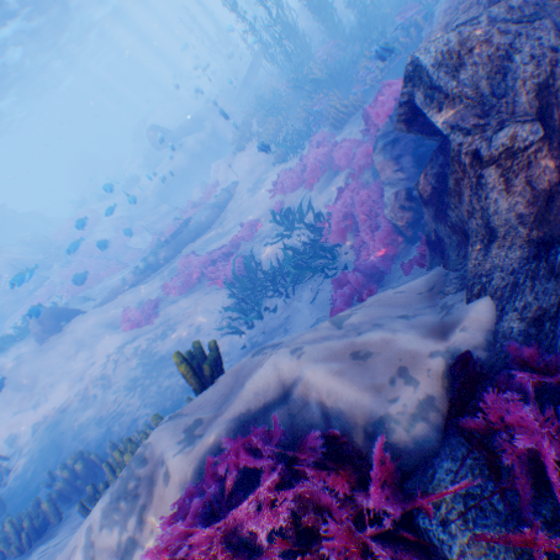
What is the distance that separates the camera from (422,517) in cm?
262

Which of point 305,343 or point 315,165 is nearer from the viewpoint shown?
point 305,343

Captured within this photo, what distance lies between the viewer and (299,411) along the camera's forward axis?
3.52 m

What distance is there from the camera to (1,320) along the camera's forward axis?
78.8 feet

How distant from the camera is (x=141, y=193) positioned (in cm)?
3121

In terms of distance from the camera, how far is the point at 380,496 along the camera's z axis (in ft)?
8.58

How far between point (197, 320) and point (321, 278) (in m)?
4.38

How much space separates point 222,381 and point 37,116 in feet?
227

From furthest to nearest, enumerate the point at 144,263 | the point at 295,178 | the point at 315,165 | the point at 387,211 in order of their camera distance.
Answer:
the point at 144,263 > the point at 295,178 > the point at 315,165 > the point at 387,211

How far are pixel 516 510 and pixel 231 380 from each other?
8.91 ft

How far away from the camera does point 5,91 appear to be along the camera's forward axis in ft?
110

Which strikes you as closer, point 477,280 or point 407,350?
point 407,350

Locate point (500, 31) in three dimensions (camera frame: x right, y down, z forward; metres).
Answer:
(2.29, -2.59, 3.99)

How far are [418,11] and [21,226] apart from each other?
38332 mm

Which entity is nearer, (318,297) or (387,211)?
(387,211)

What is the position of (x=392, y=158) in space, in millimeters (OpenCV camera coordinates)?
(2350, -2539, 8095)

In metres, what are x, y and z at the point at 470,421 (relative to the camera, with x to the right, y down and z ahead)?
(1.34, 0.99, 2.81)

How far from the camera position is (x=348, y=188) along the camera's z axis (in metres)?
10.1

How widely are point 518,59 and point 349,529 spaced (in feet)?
14.5

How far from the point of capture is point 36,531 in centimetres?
763

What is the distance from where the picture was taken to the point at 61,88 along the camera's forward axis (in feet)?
178

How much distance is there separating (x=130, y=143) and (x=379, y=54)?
71.3 metres

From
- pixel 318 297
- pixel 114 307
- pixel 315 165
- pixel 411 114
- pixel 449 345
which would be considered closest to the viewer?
pixel 449 345
